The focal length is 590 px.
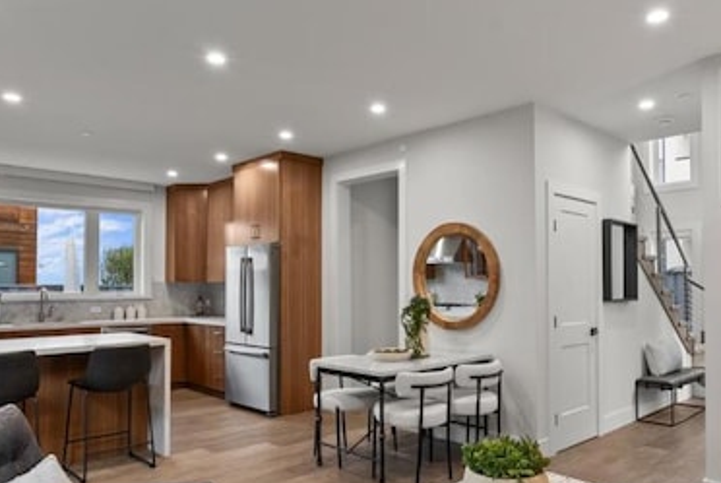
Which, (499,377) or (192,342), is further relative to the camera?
(192,342)

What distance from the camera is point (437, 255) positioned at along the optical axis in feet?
17.2

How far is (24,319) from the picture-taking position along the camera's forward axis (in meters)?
7.17

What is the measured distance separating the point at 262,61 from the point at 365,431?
3350 millimetres

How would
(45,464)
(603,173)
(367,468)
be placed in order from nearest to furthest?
(45,464) → (367,468) → (603,173)

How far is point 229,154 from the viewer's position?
6.52 m

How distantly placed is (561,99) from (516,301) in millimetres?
1589

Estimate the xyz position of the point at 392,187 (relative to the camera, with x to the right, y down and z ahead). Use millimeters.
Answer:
(391, -619, 6870)

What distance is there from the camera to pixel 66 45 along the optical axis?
3.70 metres

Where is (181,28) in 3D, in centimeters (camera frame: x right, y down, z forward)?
(-98, -117, 343)

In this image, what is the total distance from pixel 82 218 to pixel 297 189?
10.7 feet

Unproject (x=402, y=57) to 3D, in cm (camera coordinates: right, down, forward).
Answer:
(27, -114, 374)

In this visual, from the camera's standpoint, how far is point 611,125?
200 inches

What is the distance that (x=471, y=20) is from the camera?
321 cm

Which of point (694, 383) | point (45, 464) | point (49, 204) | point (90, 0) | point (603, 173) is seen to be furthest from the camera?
point (49, 204)

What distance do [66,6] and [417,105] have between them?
2.45 meters

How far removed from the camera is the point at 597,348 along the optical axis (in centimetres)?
507

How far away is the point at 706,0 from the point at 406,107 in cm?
232

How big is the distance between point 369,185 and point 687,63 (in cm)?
369

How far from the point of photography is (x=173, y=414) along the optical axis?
20.7 feet

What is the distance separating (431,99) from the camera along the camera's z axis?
453 cm

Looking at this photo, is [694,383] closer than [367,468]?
No

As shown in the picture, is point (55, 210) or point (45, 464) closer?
point (45, 464)
